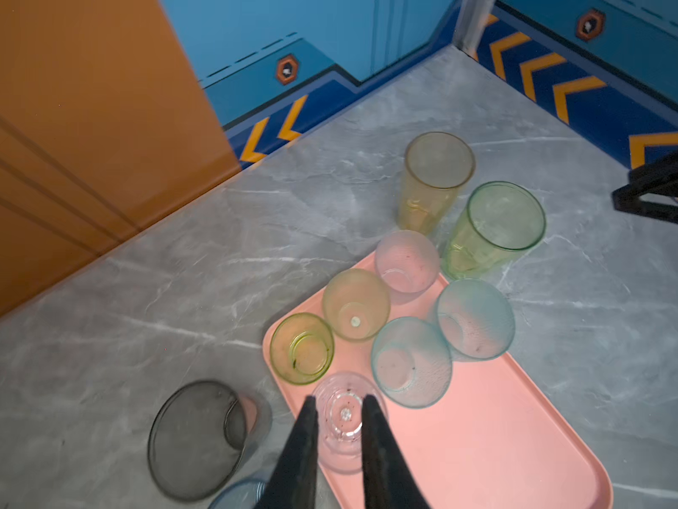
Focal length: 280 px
<question>Is pixel (564,350) or pixel (145,59) the nearer one?</question>
<answer>Pixel (145,59)</answer>
<question>Can you measure pixel (178,245) to pixel (564,350), in cm?</question>
<answer>Approx. 59.3 cm</answer>
<question>What's the camera depth reading for pixel (66,220), in cm?</question>
<answer>Approx. 41.5 cm</answer>
<question>Quick one: depth of pixel (193,196), in cm?</question>
<answer>Approx. 52.1 cm</answer>
<question>What distance separates pixel (69,488) from the camera, in cm?</question>
<answer>Approx. 34.9 cm</answer>
